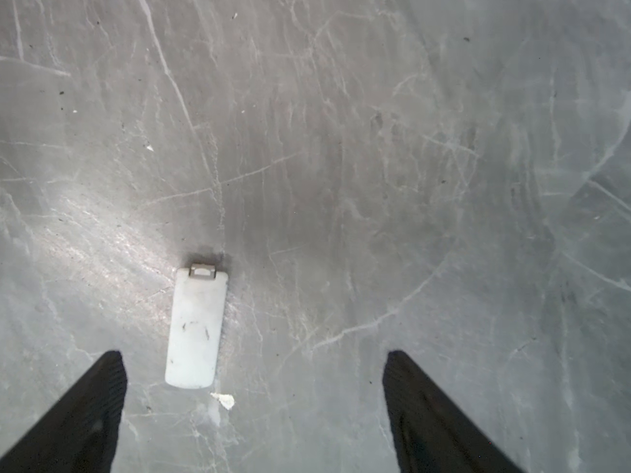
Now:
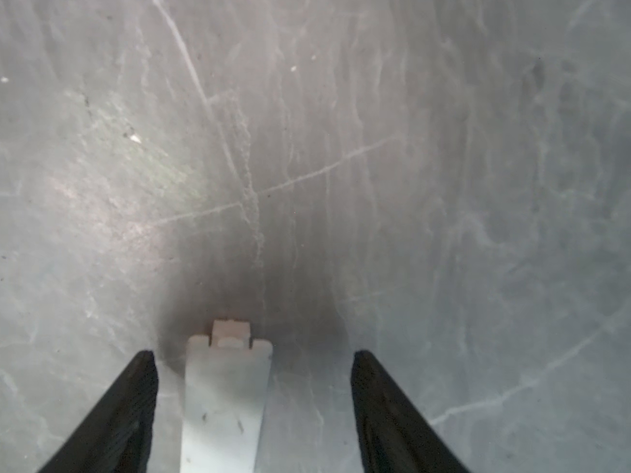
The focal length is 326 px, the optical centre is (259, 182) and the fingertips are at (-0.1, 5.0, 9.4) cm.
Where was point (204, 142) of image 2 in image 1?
[191, 151]
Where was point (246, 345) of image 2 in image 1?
[212, 275]
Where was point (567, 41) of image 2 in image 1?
[392, 102]
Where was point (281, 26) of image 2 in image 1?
[236, 88]
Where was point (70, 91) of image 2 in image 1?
[113, 119]
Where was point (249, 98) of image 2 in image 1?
[217, 127]
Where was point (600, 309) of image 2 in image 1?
[431, 261]
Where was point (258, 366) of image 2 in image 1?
[219, 289]
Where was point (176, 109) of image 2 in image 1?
[175, 132]
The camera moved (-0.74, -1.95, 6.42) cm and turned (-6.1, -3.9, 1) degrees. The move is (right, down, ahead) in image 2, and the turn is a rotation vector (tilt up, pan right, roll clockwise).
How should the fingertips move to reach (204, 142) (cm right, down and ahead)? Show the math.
In image 1: (191, 151)
Lens distortion: small
Corrected for the turn = (191, 151) rotated by (6.1, 3.9, -1) degrees = (212, 117)
Parallax in y = 117 - 142 = -25 px
Pixels from centre = 117 - 182 = -65 px
Depth = (focal length × move down - pixels from centre × move ahead) / parallax = (326 × (-1.95) - (-65) × 6.42) / (-25) = (-635.7 - (-417.3)) / (-25) = -218.4 / (-25) = 8.7 cm
Right of the camera = (x - centre x) × depth / focal length = (204 - 259) × 8.7 / 326 = -1.5 cm
Down from the camera = (y - centre y) × depth / focal length = (142 - 182) × 8.7 / 326 = -1.1 cm
From the fingertips = (right, down, depth) - fingertips = (-1.5, -1.1, 8.7) - (-0.1, 5.0, 9.4) = (-1.4, -6.1, -0.7) cm
Between the fingers? no
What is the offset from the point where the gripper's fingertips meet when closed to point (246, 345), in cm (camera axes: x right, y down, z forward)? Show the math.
In image 1: (212, 275)
Lens distortion: small
Corrected for the turn = (212, 275) rotated by (6.1, 3.9, -1) degrees = (237, 238)
Parallax in y = 238 - 345 = -107 px
Pixels from centre = 238 - 182 = 56 px
Depth = (focal length × move down - pixels from centre × move ahead) / parallax = (326 × (-1.95) - 56 × 6.42) / (-107) = (-635.7 - 359.52) / (-107) = -995.22 / (-107) = 9.3 cm
Right of the camera ≈ -0.4 cm
Down from the camera ≈ 4.4 cm
From the fingertips = (right, down, depth) - fingertips = (-0.4, 4.4, 9.3) - (-0.1, 5.0, 9.4) = (-0.3, -0.6, -0.1) cm
Between the fingers? yes
